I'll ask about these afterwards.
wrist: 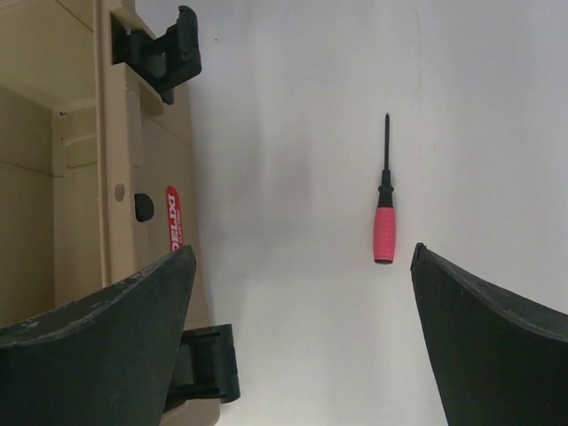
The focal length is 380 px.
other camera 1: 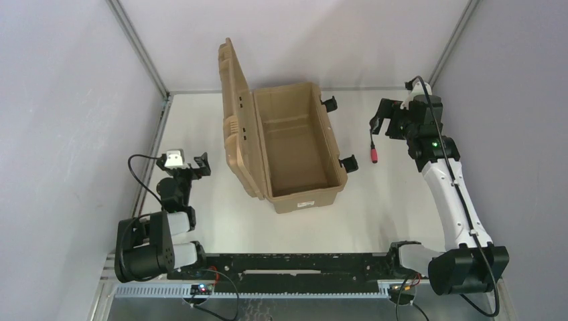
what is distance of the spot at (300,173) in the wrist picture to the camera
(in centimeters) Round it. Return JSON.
{"result_cm": 43}
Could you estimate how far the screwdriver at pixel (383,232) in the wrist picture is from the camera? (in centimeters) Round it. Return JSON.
{"result_cm": 37}
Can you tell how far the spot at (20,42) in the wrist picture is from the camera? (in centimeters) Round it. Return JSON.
{"result_cm": 40}
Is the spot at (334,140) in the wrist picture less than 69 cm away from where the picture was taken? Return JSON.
{"result": true}
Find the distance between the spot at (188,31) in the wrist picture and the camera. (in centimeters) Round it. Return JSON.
{"result_cm": 31}
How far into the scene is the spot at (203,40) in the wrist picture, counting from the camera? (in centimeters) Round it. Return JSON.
{"result_cm": 49}
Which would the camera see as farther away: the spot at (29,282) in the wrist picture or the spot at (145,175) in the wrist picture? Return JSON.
{"result": "spot at (29,282) in the wrist picture"}
